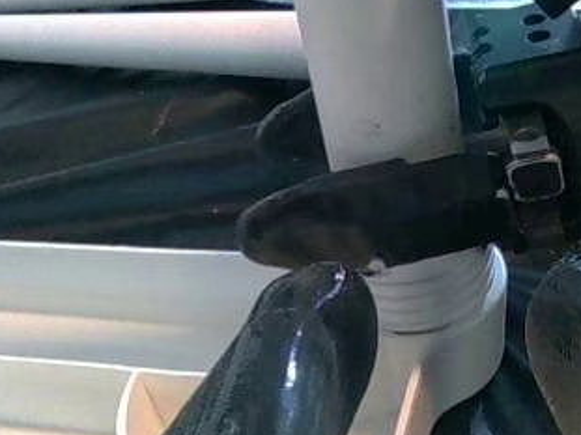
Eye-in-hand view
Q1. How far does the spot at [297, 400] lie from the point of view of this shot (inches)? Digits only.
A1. 2.7

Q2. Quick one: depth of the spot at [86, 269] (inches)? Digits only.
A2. 10.2

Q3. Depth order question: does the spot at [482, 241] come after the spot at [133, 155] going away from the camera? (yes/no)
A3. no

